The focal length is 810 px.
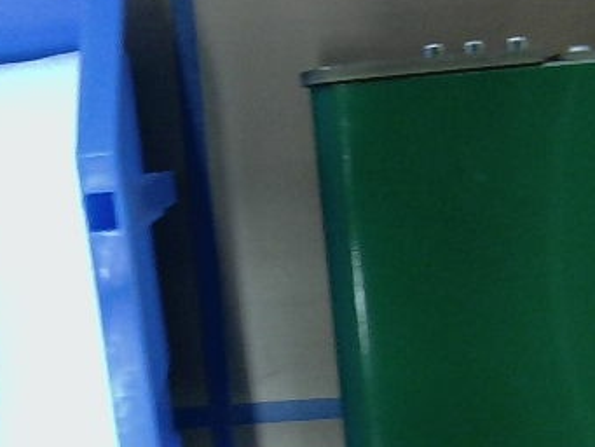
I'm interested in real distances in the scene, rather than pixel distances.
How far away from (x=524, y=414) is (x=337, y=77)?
0.456 ft

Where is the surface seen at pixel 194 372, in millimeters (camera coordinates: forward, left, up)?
(360, 46, -67)

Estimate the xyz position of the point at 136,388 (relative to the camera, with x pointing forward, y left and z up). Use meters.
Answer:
(0.214, 0.043, -0.044)

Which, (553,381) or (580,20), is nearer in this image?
(553,381)

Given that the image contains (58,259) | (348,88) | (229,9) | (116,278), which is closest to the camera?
(116,278)

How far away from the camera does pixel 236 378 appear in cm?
36.2

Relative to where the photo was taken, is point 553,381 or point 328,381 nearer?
point 553,381

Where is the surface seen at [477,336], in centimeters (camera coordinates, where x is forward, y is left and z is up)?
(29.6, -6.4, -4.1)

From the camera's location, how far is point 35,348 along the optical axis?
1.060ft

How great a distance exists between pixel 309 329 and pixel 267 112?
9.7 centimetres

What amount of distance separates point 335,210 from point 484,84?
66 mm

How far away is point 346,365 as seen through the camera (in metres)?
0.299

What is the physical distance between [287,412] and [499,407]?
0.103 meters

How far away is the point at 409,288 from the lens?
293mm

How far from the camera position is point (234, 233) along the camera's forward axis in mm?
355

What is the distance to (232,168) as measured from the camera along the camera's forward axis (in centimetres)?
35.2

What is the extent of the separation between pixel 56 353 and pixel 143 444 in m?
0.121

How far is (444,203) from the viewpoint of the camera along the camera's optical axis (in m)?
0.291

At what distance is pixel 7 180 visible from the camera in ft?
1.039

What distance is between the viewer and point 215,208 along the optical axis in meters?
0.353

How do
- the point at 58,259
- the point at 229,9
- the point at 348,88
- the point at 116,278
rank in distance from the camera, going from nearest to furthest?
the point at 116,278 < the point at 348,88 < the point at 58,259 < the point at 229,9
